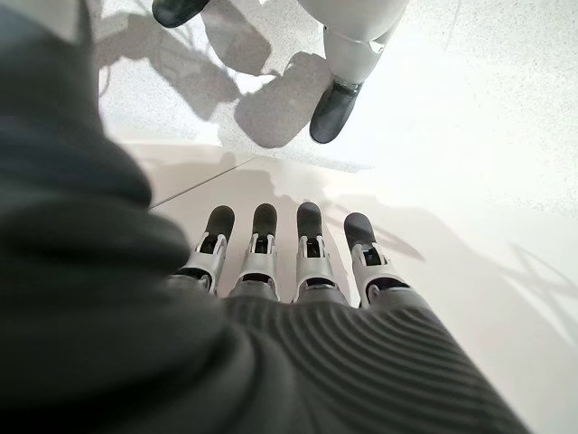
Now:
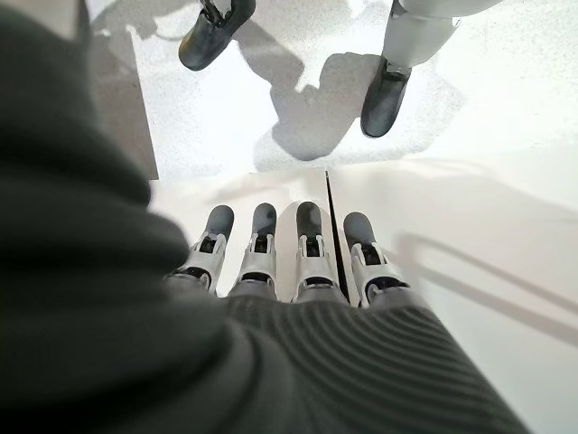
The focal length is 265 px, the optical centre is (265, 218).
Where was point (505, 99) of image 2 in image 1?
[440, 141]
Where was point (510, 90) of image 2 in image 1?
[446, 134]
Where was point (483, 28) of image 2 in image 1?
[439, 69]
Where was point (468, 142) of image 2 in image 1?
[399, 171]
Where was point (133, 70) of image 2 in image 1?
[98, 2]
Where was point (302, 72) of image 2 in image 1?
[267, 58]
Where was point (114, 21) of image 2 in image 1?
out of view
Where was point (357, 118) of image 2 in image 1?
[308, 120]
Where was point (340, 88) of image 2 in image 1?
[298, 85]
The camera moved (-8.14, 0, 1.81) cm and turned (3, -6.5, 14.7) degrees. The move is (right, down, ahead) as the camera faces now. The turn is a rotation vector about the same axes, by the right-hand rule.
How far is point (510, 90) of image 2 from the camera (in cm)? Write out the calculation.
Match in image 1: (446, 134)
Lens distortion: too large to triangulate
Estimated depth ≈ 47.1 cm
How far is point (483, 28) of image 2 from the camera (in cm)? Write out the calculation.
Match in image 1: (439, 69)
Lens distortion: too large to triangulate
Estimated depth ≈ 45.0 cm
